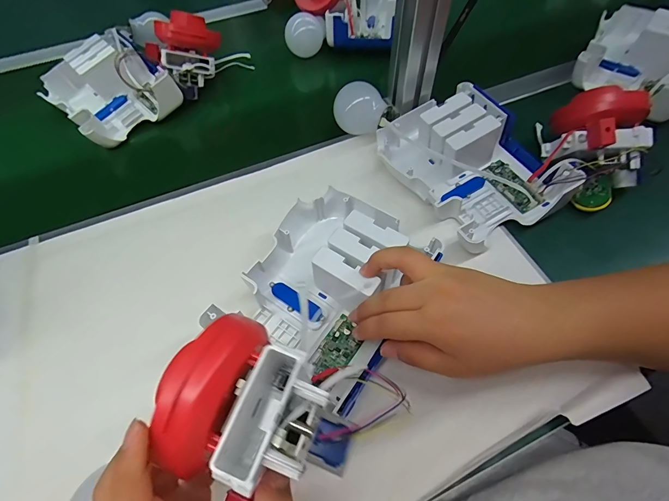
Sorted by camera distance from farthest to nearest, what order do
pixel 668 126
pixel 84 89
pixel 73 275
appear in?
pixel 84 89 → pixel 668 126 → pixel 73 275

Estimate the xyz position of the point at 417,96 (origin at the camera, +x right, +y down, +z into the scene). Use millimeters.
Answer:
(99, -185, 415)

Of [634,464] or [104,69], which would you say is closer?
[634,464]

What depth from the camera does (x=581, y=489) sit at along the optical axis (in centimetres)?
20.6

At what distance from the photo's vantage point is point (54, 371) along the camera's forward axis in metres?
0.331

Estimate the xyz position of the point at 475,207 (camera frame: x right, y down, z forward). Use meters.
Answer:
(0.154, -0.047, 0.377)

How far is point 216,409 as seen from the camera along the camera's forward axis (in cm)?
17.1

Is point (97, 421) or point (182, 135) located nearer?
point (97, 421)

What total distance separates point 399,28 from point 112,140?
1.273 ft

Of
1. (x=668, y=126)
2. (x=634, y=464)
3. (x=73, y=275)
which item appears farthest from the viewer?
(x=668, y=126)

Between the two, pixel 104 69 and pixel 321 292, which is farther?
pixel 104 69

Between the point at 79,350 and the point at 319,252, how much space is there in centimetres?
26.5

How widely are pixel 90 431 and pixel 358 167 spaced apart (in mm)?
387

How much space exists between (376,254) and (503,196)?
201 millimetres

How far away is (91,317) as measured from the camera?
1.186ft

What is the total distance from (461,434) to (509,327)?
0.117 meters

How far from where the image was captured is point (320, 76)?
2.035ft

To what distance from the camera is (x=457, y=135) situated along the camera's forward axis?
367 mm

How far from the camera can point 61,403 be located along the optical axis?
32.4 cm

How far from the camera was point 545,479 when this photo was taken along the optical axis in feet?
0.750

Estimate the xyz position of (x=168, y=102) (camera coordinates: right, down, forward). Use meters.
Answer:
(-0.230, -0.205, 0.480)

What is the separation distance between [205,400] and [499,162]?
0.389 m

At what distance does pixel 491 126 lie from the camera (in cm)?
36.4
